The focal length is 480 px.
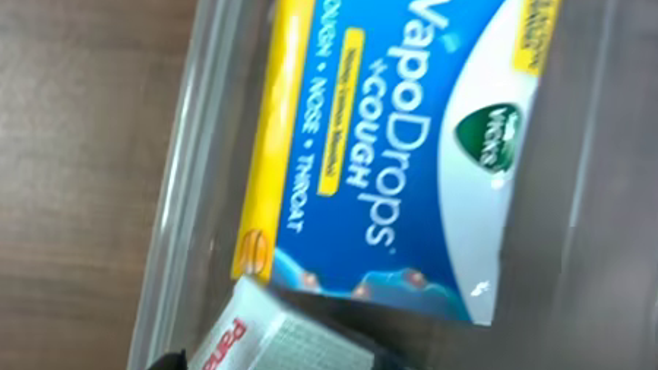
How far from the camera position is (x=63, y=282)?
0.195 metres

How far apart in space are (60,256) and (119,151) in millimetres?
53

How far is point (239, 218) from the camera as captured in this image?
0.690 ft

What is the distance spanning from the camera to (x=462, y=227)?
144 millimetres

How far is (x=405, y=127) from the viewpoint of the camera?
0.140 meters

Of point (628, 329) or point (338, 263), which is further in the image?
point (628, 329)

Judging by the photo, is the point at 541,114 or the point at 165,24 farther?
the point at 541,114

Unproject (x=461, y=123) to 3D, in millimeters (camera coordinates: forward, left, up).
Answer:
(141, -37, 17)

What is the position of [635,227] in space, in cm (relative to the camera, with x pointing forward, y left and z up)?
(24.5, -14.9, -2.1)

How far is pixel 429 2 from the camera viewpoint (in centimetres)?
13.9

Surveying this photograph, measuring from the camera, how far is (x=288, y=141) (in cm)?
14.3

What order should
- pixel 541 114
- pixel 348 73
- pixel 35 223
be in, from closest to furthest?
1. pixel 348 73
2. pixel 35 223
3. pixel 541 114

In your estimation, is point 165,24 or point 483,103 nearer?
point 483,103

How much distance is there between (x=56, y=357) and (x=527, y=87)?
20.9cm

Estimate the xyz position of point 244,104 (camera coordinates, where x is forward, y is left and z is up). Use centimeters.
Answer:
(21.3, 3.8, 3.6)

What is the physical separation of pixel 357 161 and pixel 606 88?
0.168 metres

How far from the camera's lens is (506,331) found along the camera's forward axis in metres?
0.231

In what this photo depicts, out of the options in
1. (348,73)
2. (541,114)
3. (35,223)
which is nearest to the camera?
(348,73)

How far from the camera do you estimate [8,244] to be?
19.1 centimetres

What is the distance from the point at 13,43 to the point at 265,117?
0.437ft

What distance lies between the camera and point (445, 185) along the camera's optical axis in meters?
0.142

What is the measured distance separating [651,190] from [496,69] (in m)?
0.158

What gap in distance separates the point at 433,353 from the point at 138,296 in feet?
0.453
